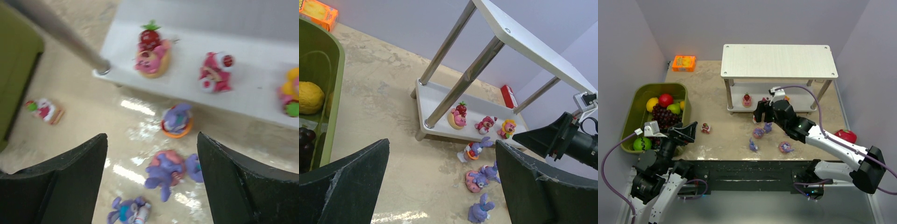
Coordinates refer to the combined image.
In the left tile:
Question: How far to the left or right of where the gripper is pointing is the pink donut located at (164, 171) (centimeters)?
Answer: right 1.9

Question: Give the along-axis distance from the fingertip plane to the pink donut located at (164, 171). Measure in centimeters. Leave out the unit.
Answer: 3.1

